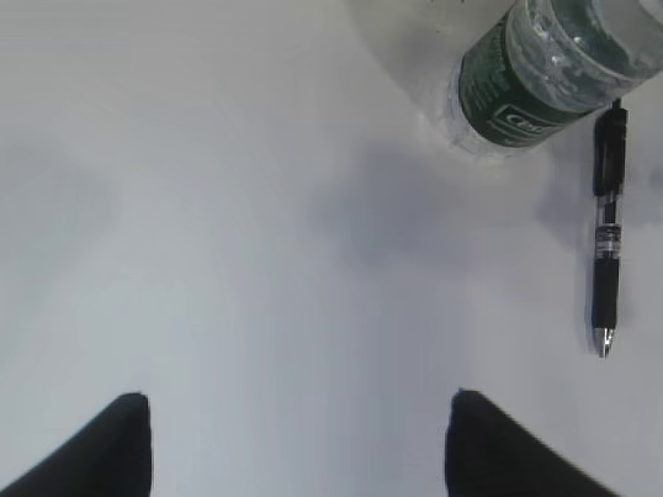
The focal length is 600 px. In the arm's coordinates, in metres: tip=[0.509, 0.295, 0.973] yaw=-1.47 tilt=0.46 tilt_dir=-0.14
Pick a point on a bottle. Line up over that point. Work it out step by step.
Bottle: at (557, 58)
Spot straight below the gripper: (249, 364)
Gap right in the picture ≈ 0.113 m
Gap up in the picture ≈ 0.126 m
Picture right, in the arm's axes = (cos(yaw), sin(yaw)) = (cos(-1.47), sin(-1.47)) = (0.101, -0.995)
Picture up, in the arm's axes = (-sin(yaw), cos(yaw)) = (0.995, 0.101)
Move = gap right × picture right + gap up × picture up = 0.113 × (0.101, -0.995) + 0.126 × (0.995, 0.101) = (0.137, -0.100) m
Goal = tip + move = (0.509, 0.295) + (0.137, -0.100) = (0.646, 0.195) m
Length of the move = √(0.137² + (-0.100)²) = 0.170 m
Lined up before the move (within 0.02 m)? 0.170 ≥ 0.02, so no
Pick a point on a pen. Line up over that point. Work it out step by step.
Pen: at (613, 123)
Spot straight below the gripper: (249, 364)
Gap right in the picture ≈ 0.201 m
Gap up in the picture ≈ 0.135 m
Picture right, in the arm's axes = (cos(yaw), sin(yaw)) = (cos(-1.47), sin(-1.47)) = (0.101, -0.995)
Picture up, in the arm's axes = (-sin(yaw), cos(yaw)) = (0.995, 0.101)
Move = gap right × picture right + gap up × picture up = 0.201 × (0.101, -0.995) + 0.135 × (0.995, 0.101) = (0.155, -0.186) m
Goal = tip + move = (0.509, 0.295) + (0.155, -0.186) = (0.664, 0.109) m
Length of the move = √(0.155² + (-0.186)²) = 0.242 m
Lined up before the move (within 0.02 m)? 0.242 ≥ 0.02, so no
